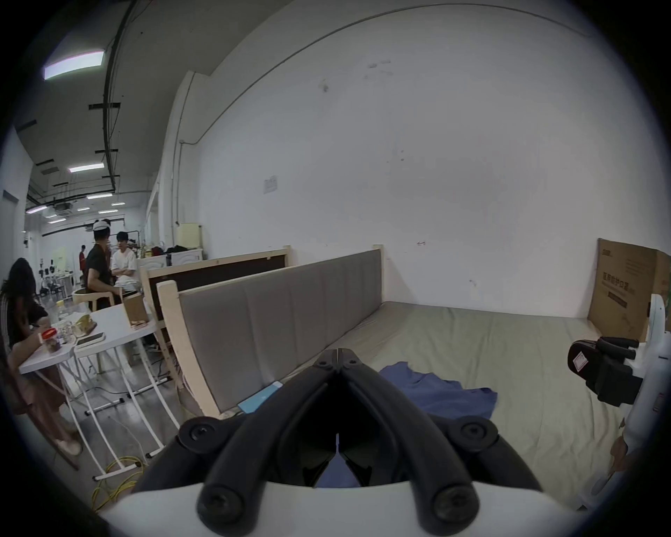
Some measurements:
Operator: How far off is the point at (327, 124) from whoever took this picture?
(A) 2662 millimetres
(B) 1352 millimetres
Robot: B
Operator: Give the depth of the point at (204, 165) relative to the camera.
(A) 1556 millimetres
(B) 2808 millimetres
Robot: B
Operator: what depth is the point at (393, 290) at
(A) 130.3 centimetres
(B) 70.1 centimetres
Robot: A
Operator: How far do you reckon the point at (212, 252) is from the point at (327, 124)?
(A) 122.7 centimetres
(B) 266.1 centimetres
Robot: B
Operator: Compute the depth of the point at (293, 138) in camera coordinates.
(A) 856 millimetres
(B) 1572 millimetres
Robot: B
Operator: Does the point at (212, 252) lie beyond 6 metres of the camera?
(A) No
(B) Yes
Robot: A
